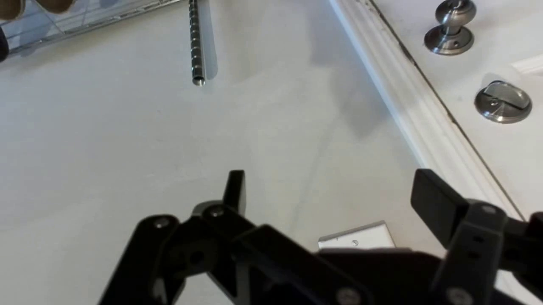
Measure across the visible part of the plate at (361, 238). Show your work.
Physical span ≈ 7.9 cm
Edge pixels: (321, 237), (390, 234)
Apparent span = √((390 - 321)² + (237 - 234)²) = 69 px
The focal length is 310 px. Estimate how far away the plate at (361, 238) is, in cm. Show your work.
Distance = focal length × physical span / apparent span = 310 × 7.9 / 69 = 35.5 cm
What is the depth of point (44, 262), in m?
0.449
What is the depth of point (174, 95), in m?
0.574
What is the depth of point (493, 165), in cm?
37.3
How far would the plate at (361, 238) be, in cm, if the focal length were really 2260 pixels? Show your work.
Distance = focal length × physical span / apparent span = 2260 × 7.9 / 69 = 258.8 cm
